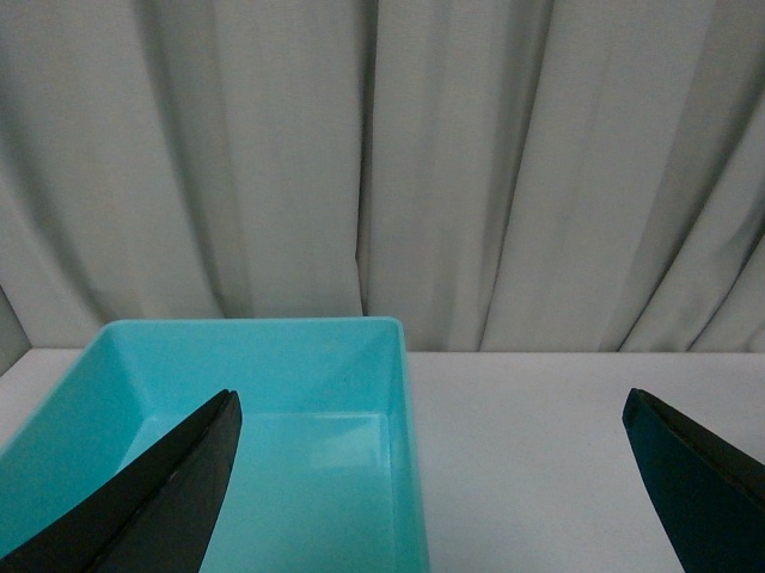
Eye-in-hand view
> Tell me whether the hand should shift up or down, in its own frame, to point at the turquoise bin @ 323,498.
down
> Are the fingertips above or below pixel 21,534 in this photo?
above
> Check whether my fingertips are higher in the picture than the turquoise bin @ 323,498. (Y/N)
Y
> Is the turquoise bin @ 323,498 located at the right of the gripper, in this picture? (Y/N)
N
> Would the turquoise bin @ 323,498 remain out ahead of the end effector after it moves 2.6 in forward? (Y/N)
Y
